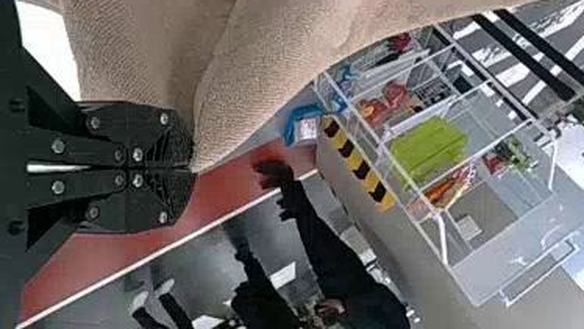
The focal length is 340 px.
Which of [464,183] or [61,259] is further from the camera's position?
[61,259]

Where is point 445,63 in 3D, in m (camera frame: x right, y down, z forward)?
(1.173, -0.774, 2.511)

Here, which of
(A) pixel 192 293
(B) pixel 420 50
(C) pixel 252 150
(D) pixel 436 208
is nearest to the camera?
(D) pixel 436 208

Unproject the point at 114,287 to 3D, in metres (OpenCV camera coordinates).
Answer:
(-1.533, 1.072, 3.010)

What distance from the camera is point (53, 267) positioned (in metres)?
2.231

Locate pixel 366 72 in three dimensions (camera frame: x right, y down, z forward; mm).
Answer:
(445, -550, 2001)

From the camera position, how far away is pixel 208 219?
9.461 feet

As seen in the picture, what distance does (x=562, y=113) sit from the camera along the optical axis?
8.354 m

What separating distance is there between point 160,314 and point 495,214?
164.45 inches

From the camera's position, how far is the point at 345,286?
7.609 ft

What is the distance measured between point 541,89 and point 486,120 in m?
4.753

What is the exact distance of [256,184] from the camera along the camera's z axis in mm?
2833

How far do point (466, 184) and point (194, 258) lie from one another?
9.216 ft

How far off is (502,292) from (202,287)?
3.817 m

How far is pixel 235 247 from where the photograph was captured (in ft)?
12.740

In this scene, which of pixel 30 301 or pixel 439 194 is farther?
pixel 30 301

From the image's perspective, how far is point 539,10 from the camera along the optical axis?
9.669 feet

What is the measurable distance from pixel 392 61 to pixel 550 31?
283.5 cm

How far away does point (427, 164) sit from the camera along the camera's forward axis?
1.533 metres

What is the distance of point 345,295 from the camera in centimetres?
227.8

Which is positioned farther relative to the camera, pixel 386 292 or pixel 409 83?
pixel 409 83

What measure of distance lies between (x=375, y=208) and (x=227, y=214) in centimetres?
134.0

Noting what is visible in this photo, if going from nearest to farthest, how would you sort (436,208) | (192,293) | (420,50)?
1. (436,208)
2. (420,50)
3. (192,293)
